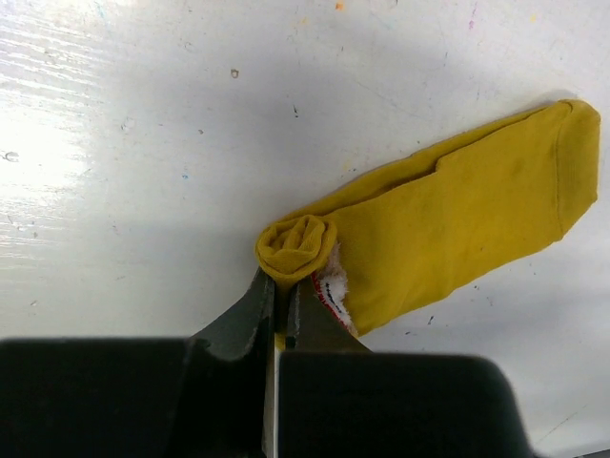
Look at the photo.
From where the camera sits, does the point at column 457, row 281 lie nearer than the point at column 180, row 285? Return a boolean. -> False
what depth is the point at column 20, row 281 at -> Roughly 13.2 cm.
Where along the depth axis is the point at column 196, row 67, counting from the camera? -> Roughly 12.1 cm.
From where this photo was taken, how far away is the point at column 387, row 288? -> Roughly 17.7 cm.
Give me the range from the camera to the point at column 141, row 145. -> Roughly 12.6 cm.
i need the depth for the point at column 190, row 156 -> Roughly 13.3 cm.
